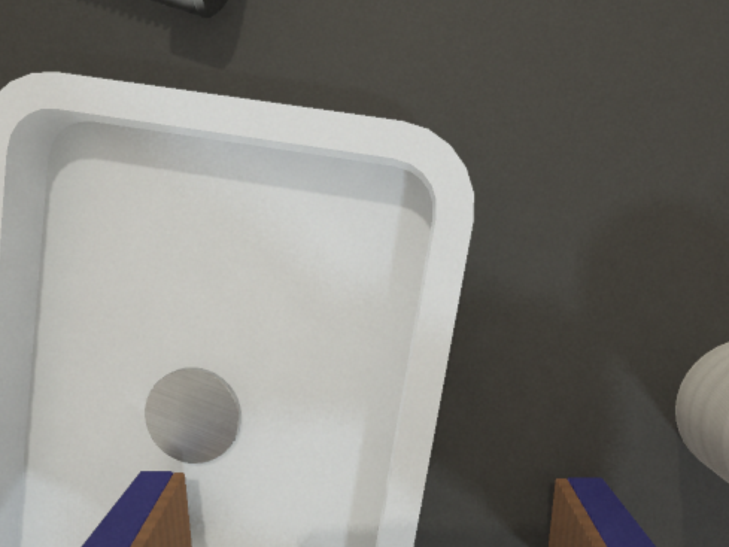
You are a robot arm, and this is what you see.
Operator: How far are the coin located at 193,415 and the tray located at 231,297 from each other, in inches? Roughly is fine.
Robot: 1 in.
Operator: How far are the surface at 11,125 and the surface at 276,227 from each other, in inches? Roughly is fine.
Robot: 2 in.
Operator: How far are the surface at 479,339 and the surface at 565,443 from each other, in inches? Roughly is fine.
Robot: 1 in.
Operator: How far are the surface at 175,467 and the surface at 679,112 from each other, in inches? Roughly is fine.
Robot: 5 in.
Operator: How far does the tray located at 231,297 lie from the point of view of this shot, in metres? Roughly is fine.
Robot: 0.11 m.
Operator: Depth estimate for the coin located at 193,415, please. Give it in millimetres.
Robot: 115 mm.
